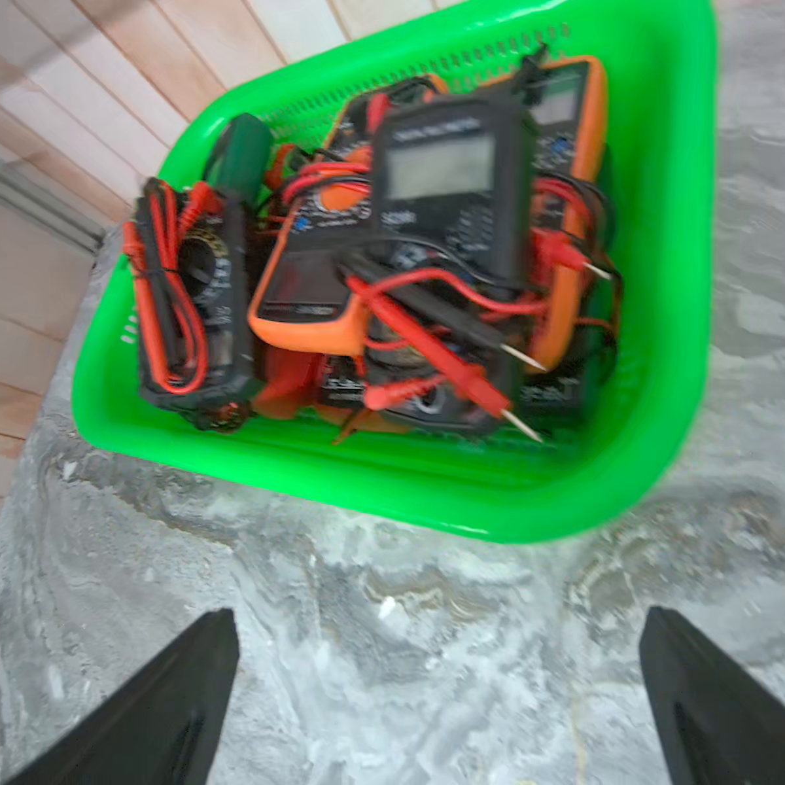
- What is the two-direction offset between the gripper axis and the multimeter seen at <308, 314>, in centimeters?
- Left by 6.8 cm, up by 2.1 cm.
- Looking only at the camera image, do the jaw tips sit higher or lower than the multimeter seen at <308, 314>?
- Lower.
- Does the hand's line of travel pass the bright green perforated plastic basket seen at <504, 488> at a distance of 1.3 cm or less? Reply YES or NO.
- NO.
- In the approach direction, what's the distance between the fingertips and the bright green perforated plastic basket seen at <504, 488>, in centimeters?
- 6.8 cm.
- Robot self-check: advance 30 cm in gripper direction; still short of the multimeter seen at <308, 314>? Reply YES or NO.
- NO.
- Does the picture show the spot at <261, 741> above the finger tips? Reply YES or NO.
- NO.
